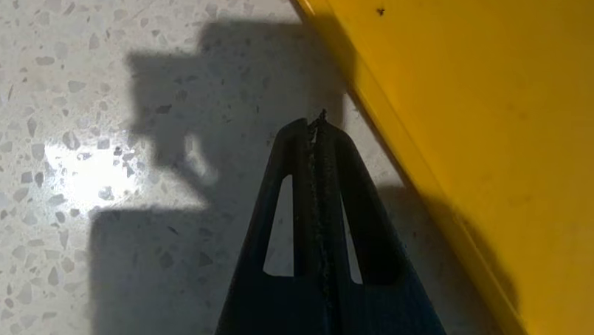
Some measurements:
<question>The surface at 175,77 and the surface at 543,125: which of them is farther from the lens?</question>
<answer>the surface at 543,125</answer>
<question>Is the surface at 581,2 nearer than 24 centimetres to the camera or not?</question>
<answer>yep</answer>
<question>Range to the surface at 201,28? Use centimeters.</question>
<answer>~14.1 centimetres</answer>
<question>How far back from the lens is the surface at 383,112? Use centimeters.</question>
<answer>~15.2 centimetres</answer>
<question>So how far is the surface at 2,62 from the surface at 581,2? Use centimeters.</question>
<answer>~19.4 centimetres</answer>
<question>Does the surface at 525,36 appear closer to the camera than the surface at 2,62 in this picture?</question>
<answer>nope</answer>
